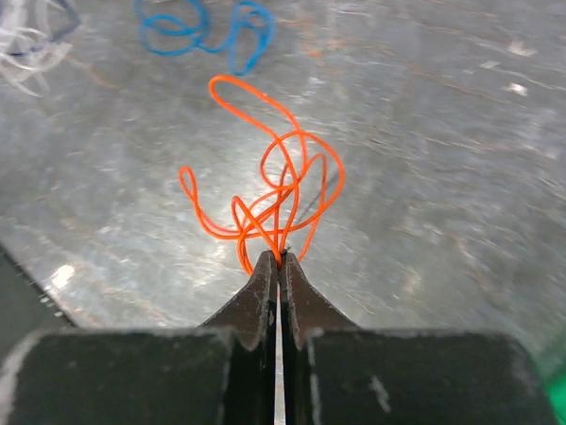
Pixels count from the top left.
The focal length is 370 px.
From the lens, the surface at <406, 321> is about 25 centimeters away.
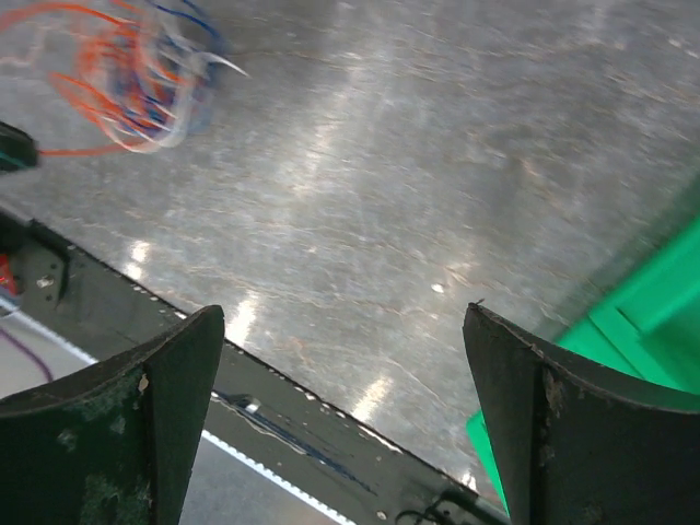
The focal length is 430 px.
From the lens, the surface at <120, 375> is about 9 centimeters away.
